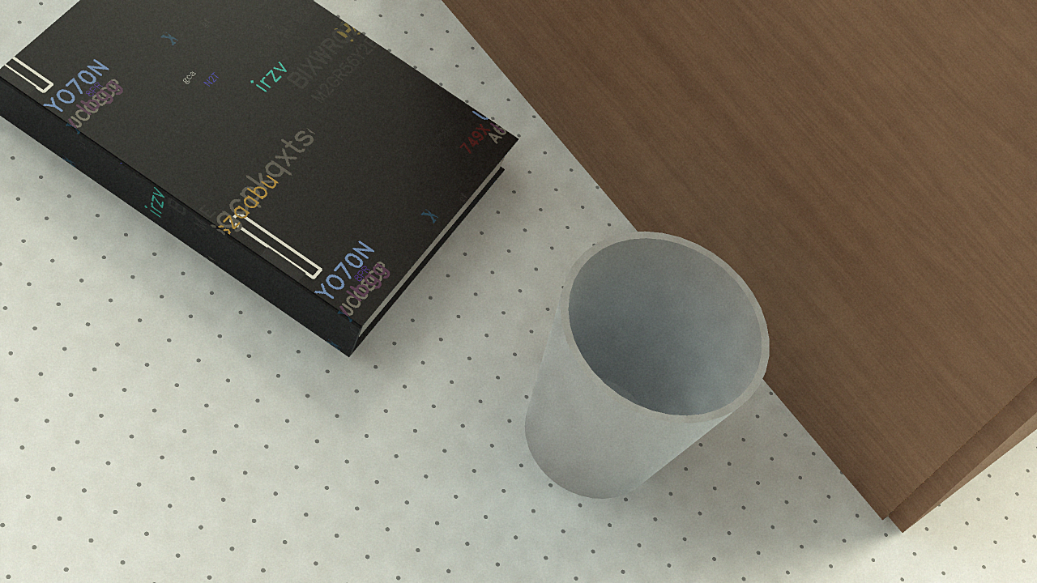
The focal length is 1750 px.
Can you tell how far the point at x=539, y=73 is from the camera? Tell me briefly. It's roughly 30 inches from the lens.
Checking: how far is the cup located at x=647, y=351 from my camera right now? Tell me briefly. Around 27 inches.
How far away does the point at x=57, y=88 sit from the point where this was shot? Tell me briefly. 27 inches, roughly.
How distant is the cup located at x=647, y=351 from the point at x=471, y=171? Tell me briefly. Best guess: 4 inches.
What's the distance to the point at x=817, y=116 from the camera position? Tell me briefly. 25 inches or so.
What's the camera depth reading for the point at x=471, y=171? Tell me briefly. 28 inches from the camera.
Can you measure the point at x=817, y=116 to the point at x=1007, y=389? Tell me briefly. About 5 inches, straight-line.
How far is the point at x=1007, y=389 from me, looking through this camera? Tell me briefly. About 25 inches from the camera.
